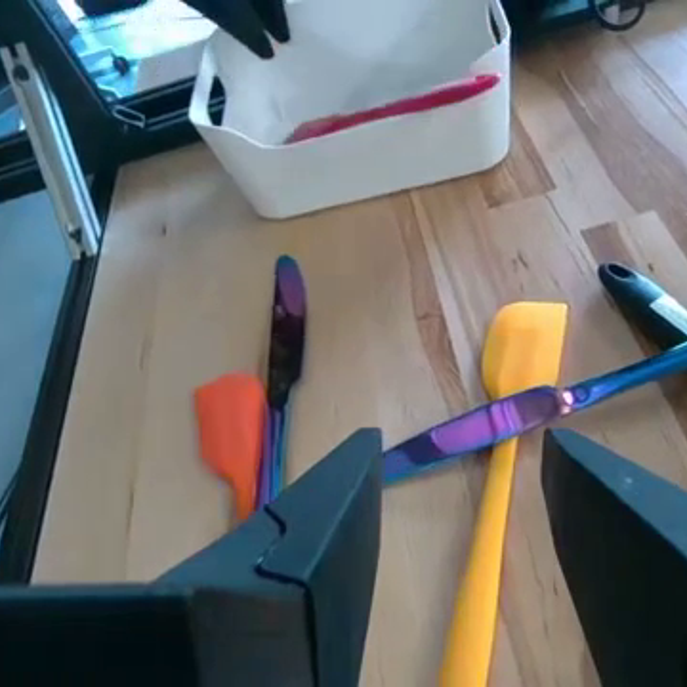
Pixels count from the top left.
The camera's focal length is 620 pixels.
**Question:** If a tape measure were stretched from the yellow spatula near (500, 449) to the crossing iridescent utensil near (611, 382), which way would it unroll in the image, left or right?
**Answer:** right

**Question:** If the gripper visits the crossing iridescent utensil near (611, 382) and then comes home, is the outward part of the trip rightward as seen from the wrist camera?
**Answer:** yes

**Question:** To set a sponge in the opposite half of the image from the yellow spatula near (500, 449), should the robot put it in the left or right half?
**Answer:** left

